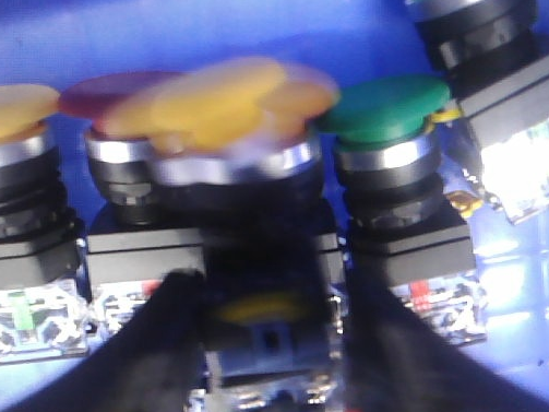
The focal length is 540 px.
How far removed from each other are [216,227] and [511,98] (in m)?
0.075

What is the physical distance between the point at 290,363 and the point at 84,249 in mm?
68

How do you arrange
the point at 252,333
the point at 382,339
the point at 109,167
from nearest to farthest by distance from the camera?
the point at 382,339, the point at 252,333, the point at 109,167

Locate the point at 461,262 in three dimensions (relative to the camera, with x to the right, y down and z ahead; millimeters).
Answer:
(48, 14, 139)

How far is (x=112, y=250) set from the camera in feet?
0.451

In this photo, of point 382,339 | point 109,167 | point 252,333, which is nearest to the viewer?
point 382,339

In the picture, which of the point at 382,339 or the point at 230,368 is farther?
the point at 230,368

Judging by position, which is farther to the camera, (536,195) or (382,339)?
(536,195)

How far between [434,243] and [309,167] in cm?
3.9

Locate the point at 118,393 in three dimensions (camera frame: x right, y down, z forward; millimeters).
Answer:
(-20, 23, 68)

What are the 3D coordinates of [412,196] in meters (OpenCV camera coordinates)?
(0.034, -0.002, 0.132)

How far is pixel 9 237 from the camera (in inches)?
5.37

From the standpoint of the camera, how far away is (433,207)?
5.35 inches

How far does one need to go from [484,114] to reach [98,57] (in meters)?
0.106

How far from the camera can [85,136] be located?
134mm

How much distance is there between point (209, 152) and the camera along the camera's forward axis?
118 mm

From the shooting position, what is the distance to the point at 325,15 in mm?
151

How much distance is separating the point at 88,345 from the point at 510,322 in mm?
138

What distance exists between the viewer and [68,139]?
160 millimetres

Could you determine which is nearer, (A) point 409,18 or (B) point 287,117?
(B) point 287,117

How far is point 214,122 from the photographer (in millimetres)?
117

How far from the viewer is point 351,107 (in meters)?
0.136
